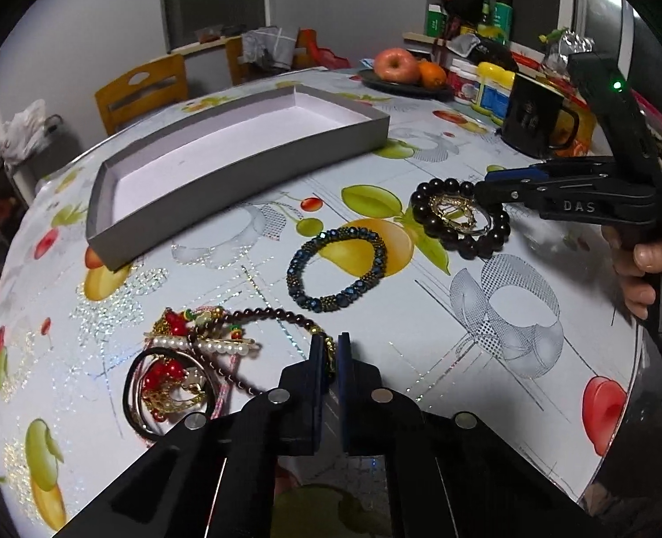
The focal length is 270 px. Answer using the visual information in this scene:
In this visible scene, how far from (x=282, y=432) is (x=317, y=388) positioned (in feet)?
0.071

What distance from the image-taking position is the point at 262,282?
0.515 ft

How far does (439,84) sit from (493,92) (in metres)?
0.114

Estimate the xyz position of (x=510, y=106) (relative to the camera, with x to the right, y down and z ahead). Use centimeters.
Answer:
(26.0, -23.9, 27.6)

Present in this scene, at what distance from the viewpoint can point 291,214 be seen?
196 millimetres

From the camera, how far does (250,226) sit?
18.9cm

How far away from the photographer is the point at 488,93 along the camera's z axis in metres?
0.368

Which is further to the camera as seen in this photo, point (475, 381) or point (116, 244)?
point (116, 244)

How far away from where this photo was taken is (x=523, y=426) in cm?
9.6

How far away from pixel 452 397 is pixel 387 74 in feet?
1.674

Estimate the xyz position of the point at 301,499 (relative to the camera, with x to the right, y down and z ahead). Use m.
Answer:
(-0.013, 0.097, 0.084)

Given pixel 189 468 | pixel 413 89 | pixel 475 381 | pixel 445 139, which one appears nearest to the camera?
pixel 189 468

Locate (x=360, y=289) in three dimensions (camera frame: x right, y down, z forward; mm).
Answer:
(16, 11, 149)

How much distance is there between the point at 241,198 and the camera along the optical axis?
20.3 centimetres

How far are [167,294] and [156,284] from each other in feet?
0.052

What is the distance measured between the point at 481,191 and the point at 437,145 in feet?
0.453

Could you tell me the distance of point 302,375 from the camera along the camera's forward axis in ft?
0.298

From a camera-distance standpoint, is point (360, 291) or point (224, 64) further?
point (224, 64)

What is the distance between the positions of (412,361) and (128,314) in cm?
17.6

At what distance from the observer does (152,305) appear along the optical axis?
5.74 inches

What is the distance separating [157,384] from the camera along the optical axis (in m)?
0.104

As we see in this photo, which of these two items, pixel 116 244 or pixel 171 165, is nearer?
pixel 116 244

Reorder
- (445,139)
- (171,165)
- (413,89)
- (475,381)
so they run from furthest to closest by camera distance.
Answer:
1. (413,89)
2. (445,139)
3. (171,165)
4. (475,381)
